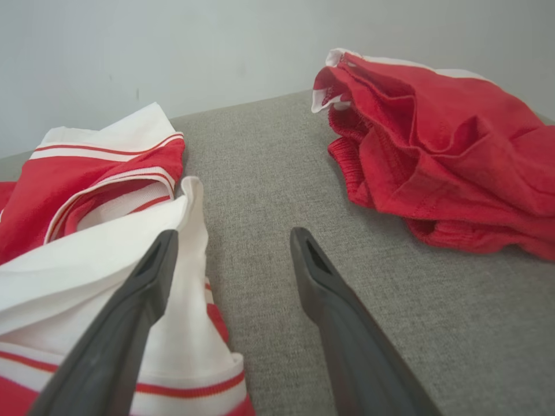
distance pixel column 349, row 61 to pixel column 310, row 215 (centimeters): 10
depth to pixel column 396, row 296 (centimeters): 14
camera depth of pixel column 193, row 63 (centimeters): 46
depth at pixel column 424, row 364 (centimeters): 12
camera range to pixel column 268, row 81 (centimeters): 49
depth reading for pixel column 310, row 215 (centimeters): 17
depth at pixel column 297, row 195 (centimeters): 18
pixel column 349, row 61 camera distance (centimeters): 18
